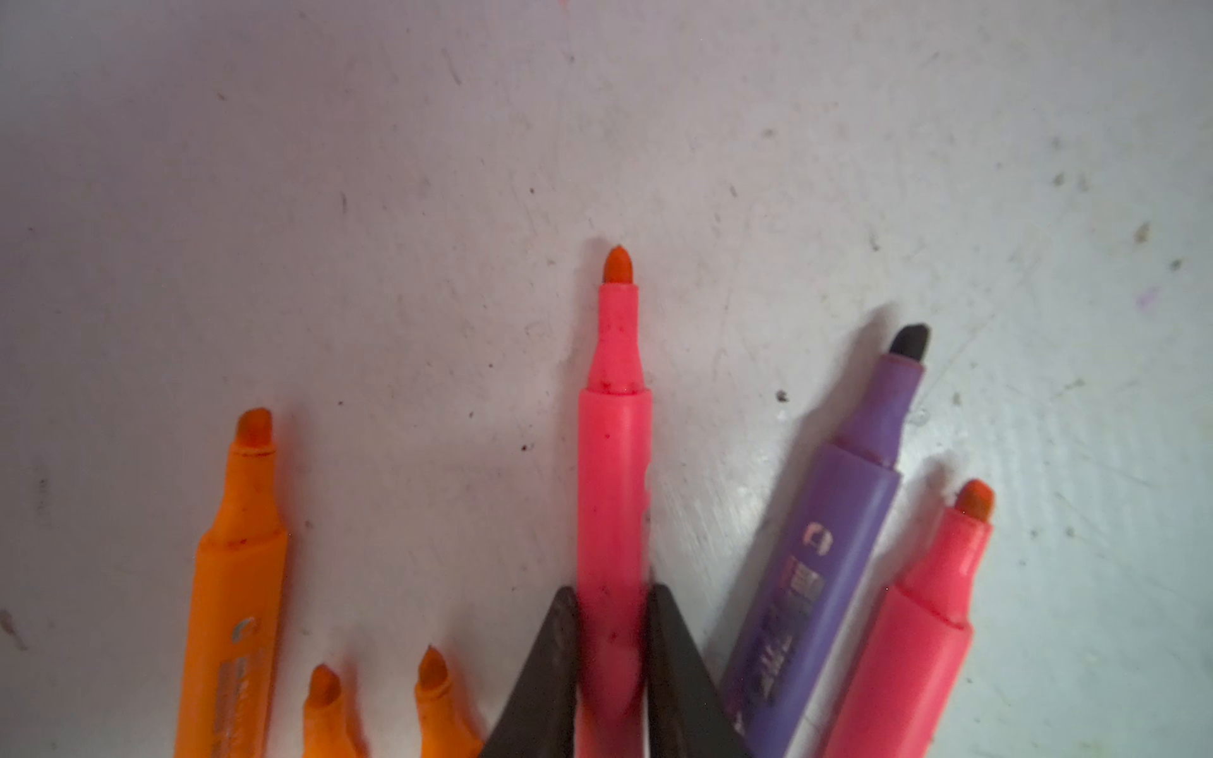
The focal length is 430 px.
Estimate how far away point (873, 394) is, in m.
0.083
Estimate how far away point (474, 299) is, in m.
0.091
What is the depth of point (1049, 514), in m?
0.092
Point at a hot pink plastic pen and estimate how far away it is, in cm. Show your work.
Location: (616, 401)
Endpoints: (578, 502), (649, 503)
Size in pixels = sqrt((649 - 578)^2 + (503 - 502)^2) = 71 px
Real size ≈ 1.4 cm
Distance = focal length * real size / size in pixels = 430 * 1.4 / 71 = 8.5 cm
